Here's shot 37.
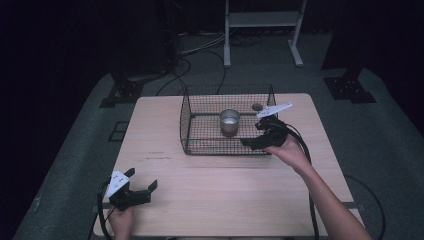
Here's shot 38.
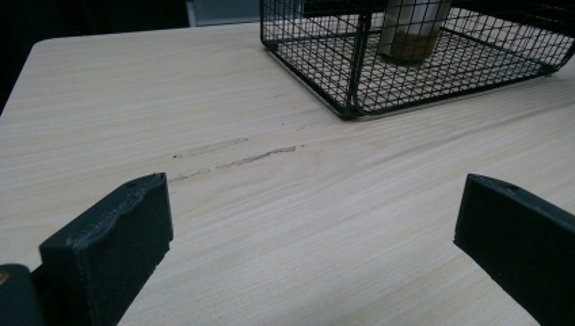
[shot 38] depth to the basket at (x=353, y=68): 22.5 cm
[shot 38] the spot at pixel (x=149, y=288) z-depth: 13.7 cm
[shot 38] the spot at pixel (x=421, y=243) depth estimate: 16.3 cm
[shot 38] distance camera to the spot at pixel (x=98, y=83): 30.2 cm
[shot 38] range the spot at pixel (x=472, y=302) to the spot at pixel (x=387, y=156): 11.1 cm
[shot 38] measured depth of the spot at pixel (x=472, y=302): 13.8 cm
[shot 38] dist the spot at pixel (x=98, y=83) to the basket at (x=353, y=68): 25.8 cm
